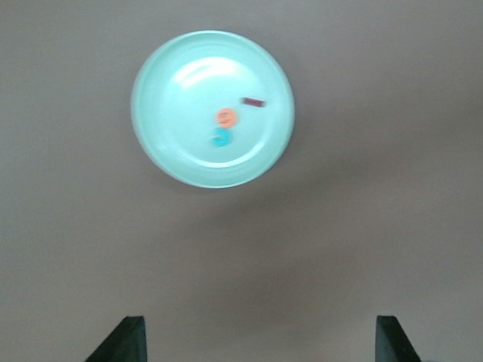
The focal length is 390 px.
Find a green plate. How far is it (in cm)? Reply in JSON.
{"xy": [178, 134], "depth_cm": 51.2}
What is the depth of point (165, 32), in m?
0.484
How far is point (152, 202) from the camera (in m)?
0.541
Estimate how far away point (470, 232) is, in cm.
59.0
